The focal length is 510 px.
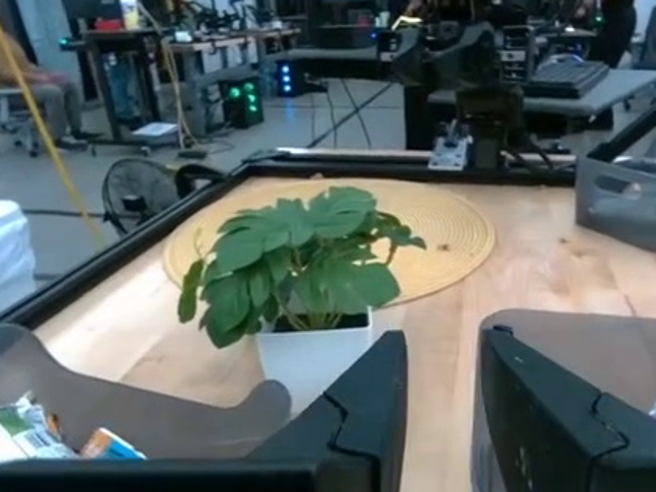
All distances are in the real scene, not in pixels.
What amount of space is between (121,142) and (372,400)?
471.5cm

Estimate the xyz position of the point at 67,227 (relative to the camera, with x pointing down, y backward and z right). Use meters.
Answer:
(-0.104, -3.077, -1.464)

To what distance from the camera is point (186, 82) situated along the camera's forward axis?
4.57 meters

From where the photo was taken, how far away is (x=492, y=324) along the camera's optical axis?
271 millimetres

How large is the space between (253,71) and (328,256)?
5423mm

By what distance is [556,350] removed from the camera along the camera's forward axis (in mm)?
269

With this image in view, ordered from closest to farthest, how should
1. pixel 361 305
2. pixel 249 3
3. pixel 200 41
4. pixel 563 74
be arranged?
1. pixel 361 305
2. pixel 563 74
3. pixel 200 41
4. pixel 249 3

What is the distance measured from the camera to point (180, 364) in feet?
1.28

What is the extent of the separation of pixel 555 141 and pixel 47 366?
35.00 inches

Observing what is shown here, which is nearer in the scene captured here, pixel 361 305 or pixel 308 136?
pixel 361 305

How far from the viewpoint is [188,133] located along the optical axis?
456.5cm

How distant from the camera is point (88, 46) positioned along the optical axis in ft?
13.50

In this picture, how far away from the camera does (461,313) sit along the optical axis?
0.41 m

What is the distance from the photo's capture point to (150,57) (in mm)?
4363

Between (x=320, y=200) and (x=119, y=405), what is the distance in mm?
156

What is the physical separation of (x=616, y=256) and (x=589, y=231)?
0.06 meters

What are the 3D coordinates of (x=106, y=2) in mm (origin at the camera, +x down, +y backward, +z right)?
(-1896, -4198, -1700)

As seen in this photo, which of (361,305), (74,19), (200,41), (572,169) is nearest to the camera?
(361,305)

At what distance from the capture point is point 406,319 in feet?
1.36

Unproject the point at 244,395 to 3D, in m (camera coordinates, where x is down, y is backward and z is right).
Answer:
(0.102, -0.350, -0.056)

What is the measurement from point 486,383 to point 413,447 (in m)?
0.21

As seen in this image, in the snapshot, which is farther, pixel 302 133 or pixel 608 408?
pixel 302 133

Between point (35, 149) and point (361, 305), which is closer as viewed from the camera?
point (361, 305)
